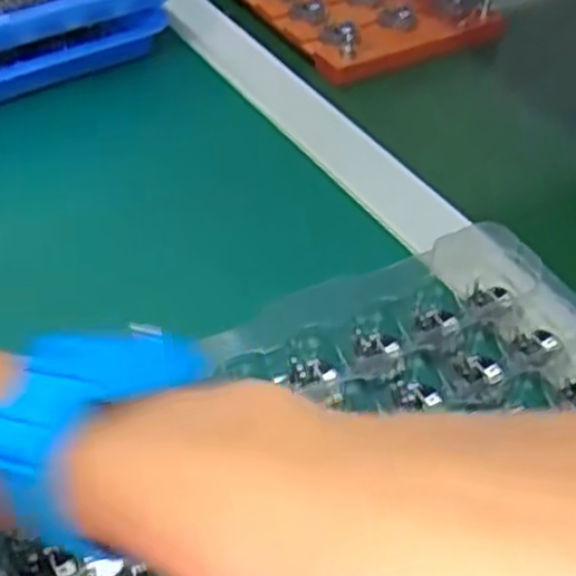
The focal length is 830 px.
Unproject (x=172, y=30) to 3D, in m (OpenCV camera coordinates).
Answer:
(-0.074, -0.166, 0.541)

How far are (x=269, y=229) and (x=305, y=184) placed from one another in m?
0.060

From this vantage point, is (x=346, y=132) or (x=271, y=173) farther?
(x=346, y=132)

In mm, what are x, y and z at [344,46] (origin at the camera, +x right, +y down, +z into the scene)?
(36, -156, 539)

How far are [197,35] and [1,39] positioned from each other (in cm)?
13.3

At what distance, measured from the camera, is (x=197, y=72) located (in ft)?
1.798

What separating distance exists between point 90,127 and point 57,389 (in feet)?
1.309

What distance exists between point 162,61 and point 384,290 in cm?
26.1

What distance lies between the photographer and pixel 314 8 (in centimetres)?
60.0

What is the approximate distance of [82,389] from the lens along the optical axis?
7.23 inches

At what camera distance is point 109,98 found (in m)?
0.544

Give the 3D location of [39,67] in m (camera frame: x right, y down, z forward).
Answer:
(-0.150, -0.133, 0.507)

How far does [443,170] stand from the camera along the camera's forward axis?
2.784 ft

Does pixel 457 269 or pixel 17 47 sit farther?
pixel 17 47

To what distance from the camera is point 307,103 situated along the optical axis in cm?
67.9

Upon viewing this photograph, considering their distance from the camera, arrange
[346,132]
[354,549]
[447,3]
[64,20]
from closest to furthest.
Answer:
1. [354,549]
2. [64,20]
3. [447,3]
4. [346,132]

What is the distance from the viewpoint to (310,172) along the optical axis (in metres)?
0.648

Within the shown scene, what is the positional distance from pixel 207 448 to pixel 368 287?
0.201 m

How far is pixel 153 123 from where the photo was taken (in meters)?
0.569

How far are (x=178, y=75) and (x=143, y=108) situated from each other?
3.5 cm

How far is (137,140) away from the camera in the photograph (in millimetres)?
571

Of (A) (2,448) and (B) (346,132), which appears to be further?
(B) (346,132)

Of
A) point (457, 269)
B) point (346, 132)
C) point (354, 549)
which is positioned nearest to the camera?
point (354, 549)
